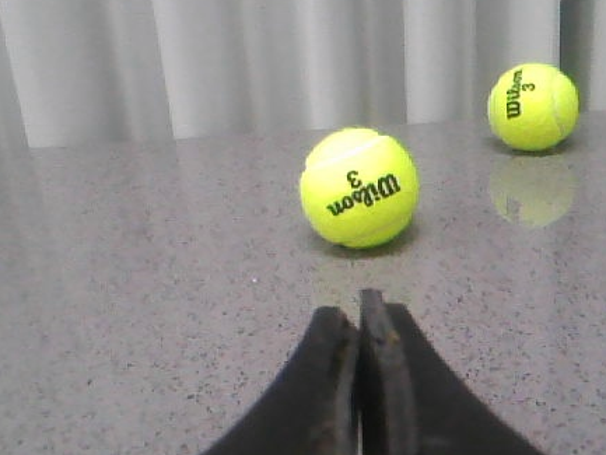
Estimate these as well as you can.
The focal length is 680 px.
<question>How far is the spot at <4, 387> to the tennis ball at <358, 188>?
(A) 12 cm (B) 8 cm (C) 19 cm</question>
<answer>C</answer>
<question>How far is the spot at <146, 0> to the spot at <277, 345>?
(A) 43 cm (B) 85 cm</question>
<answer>A</answer>
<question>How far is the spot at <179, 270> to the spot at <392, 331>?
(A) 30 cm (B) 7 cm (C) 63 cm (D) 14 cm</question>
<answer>A</answer>
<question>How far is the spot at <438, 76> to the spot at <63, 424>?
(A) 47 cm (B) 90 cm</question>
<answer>A</answer>
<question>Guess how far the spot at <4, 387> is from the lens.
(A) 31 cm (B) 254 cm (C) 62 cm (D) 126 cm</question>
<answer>A</answer>
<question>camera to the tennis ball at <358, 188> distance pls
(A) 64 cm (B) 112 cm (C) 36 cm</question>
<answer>C</answer>
